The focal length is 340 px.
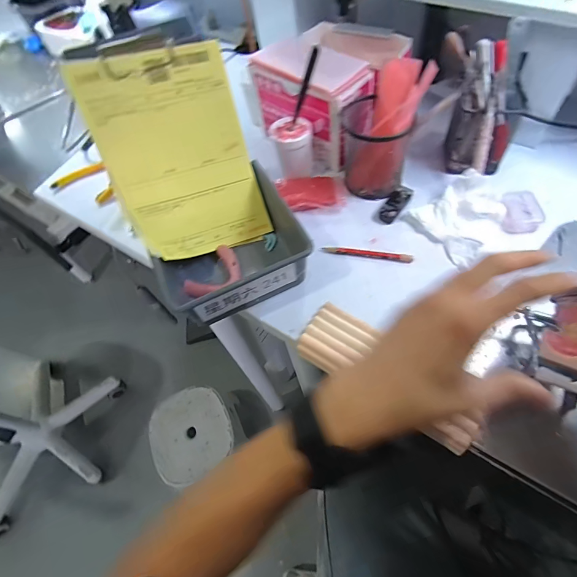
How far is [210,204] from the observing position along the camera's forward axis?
17.10 inches

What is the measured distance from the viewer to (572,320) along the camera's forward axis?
0.249 m

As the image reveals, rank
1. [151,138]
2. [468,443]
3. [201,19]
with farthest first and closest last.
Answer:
[201,19], [151,138], [468,443]

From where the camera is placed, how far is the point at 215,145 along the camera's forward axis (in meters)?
0.416

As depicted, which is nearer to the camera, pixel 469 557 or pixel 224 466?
pixel 224 466

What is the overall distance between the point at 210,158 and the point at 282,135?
0.105 m

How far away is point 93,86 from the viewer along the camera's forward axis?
356 mm

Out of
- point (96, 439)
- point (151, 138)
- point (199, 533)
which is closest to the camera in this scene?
point (199, 533)

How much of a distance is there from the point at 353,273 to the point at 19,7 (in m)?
1.081

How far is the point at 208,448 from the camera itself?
0.926 metres

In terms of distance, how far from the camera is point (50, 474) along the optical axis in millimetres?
1132

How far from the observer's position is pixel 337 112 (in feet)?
1.432

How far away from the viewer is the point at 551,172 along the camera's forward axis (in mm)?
509

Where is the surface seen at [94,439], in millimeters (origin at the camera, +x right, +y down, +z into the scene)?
(-638, 506, 1195)

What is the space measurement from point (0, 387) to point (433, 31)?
1740mm

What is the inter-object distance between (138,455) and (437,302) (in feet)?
4.318

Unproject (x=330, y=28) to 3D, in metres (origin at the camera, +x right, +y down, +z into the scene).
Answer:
(0.071, -0.415, 0.558)

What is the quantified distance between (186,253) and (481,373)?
0.344m

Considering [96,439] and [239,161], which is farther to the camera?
[96,439]

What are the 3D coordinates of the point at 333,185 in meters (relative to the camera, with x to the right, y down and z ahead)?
(0.066, -0.145, 0.486)

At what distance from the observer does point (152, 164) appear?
1.329 feet

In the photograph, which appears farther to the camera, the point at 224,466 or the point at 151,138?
the point at 151,138

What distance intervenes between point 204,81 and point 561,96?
1.540ft
